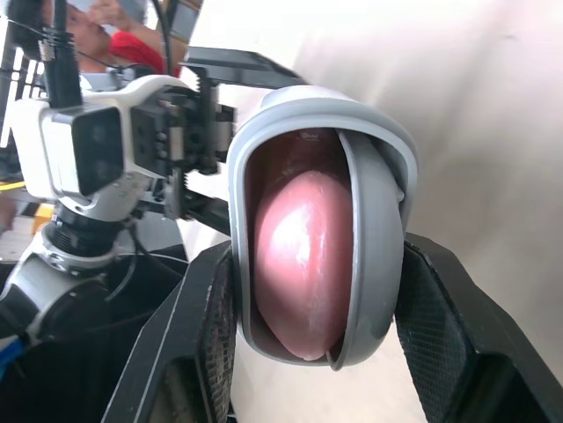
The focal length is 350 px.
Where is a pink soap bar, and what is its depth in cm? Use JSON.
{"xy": [303, 237], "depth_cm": 6.4}
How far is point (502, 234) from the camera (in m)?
0.111
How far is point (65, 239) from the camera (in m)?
0.277
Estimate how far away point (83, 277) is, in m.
0.294
